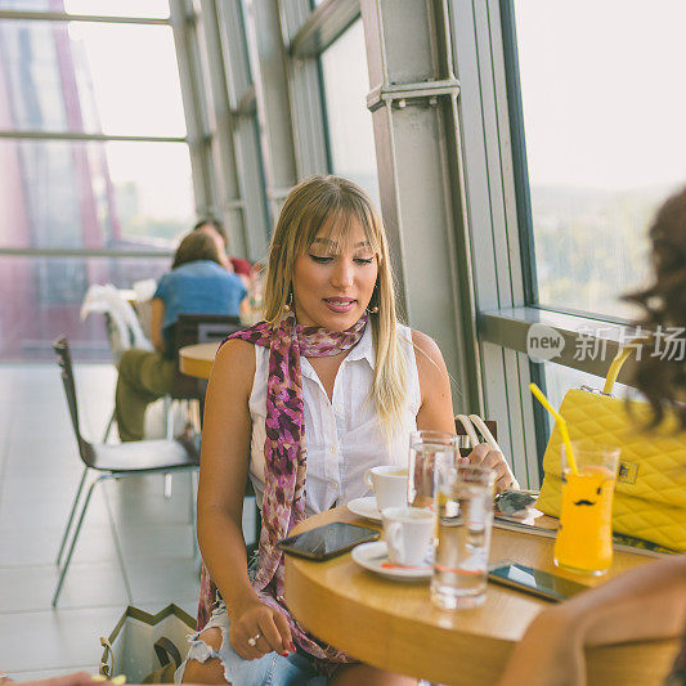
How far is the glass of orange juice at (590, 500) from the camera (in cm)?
121.0
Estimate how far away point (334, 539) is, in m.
1.310
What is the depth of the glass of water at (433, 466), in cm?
129.7
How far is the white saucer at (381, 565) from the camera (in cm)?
120.4
